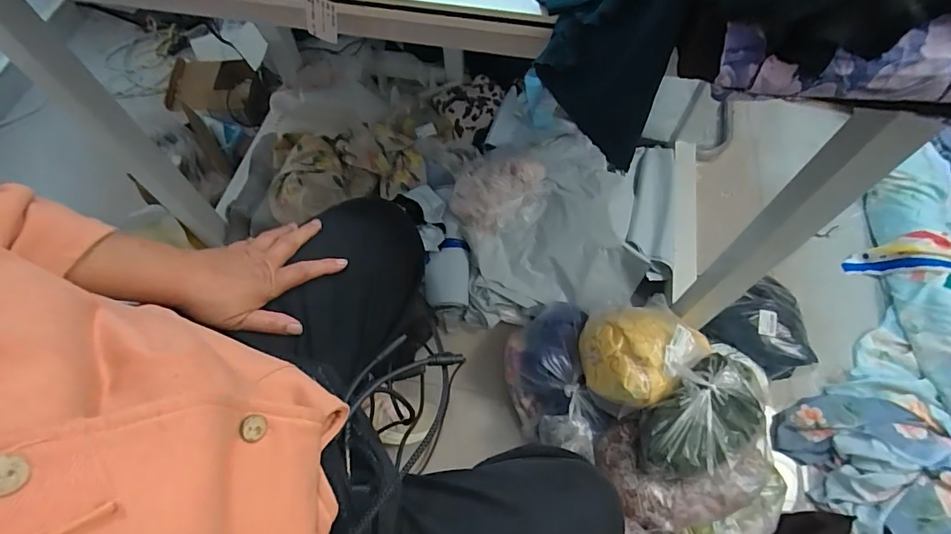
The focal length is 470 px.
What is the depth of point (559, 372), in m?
0.85
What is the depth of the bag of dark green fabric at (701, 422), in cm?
77.4
